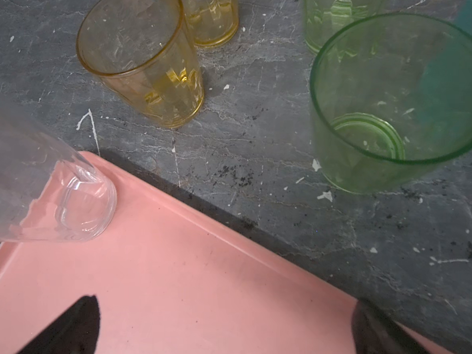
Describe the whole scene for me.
Several see-through plastic cups, some amber and some green, stand on a worn dark grey surface. A pink tray fills the lower part of the view, with a clear cup at its left edge. Two dark, blurry gripper tips show at the bottom of the frame.

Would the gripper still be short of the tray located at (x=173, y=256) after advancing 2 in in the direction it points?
Yep.

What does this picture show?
A gripper's view of transparent coloured cups on a scuffed grey surface beside a pink tray with a clear cup at its edge.

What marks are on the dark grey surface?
Pale scratches, chips and dark specks

